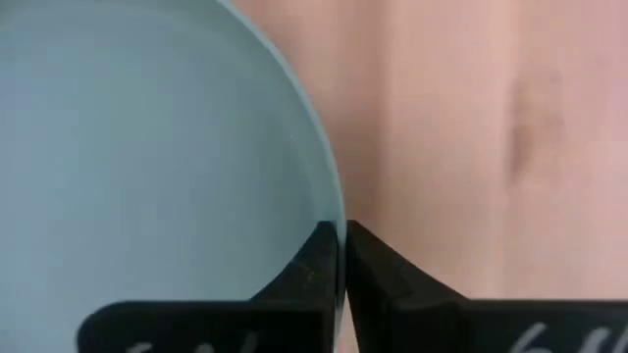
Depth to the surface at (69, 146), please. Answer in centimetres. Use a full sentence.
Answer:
Looking through the camera, the surface at (69, 146) is about 12.0 cm away.
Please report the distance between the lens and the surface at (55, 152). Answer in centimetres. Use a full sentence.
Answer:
The distance between the lens and the surface at (55, 152) is 12.1 cm.
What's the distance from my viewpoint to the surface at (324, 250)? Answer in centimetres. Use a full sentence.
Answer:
The surface at (324, 250) appears at a camera distance of 8.2 cm.
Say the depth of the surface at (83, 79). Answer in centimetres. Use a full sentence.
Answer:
The surface at (83, 79) lies at roughly 11.5 cm from the camera.
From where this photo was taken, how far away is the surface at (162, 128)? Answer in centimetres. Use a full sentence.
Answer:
In this image, the depth of the surface at (162, 128) is roughly 11.6 cm.
